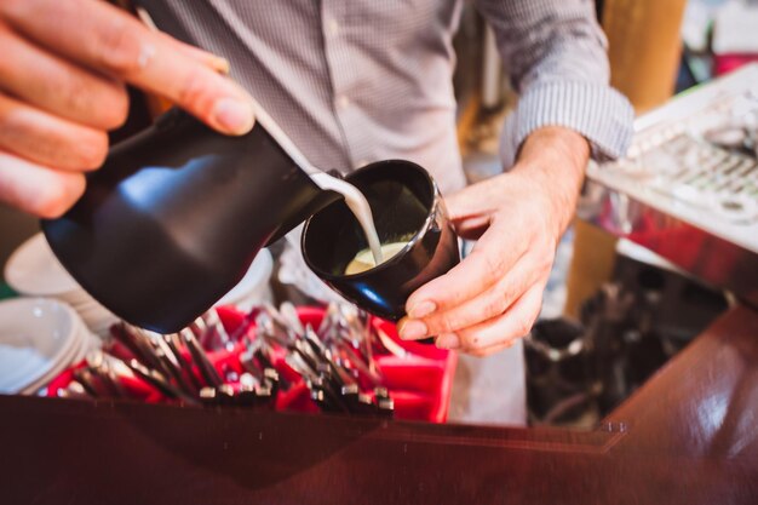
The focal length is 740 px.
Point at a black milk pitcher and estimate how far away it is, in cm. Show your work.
Pixel: (183, 217)
Edges: (72, 273), (302, 156)
Apparent size = sqrt((302 - 72)**2 + (273 - 156)**2) = 258 px
Physical size ~ 11.6 cm
Distance = focal length * physical size / apparent size = 740 * 11.6 / 258 = 33.3 cm
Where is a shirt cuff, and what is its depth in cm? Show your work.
Pixel: (574, 115)
Edges: (506, 119), (633, 116)
Apparent size = sqrt((633 - 506)**2 + (119 - 116)**2) = 127 px
Physical size ~ 10.1 cm
Distance = focal length * physical size / apparent size = 740 * 10.1 / 127 = 58.9 cm
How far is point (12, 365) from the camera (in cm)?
56.7
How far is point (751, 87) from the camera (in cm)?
73.4
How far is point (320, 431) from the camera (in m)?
0.43
